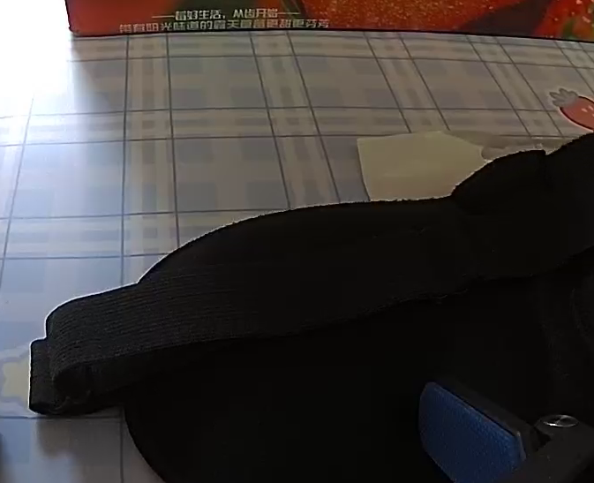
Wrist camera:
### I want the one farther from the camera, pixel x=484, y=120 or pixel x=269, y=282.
Pixel x=484, y=120

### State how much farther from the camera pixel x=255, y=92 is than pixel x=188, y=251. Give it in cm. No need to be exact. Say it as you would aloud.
Six centimetres

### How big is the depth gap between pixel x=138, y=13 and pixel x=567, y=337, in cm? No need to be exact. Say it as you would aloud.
Nine centimetres

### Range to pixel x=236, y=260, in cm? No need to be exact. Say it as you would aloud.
Seventeen centimetres

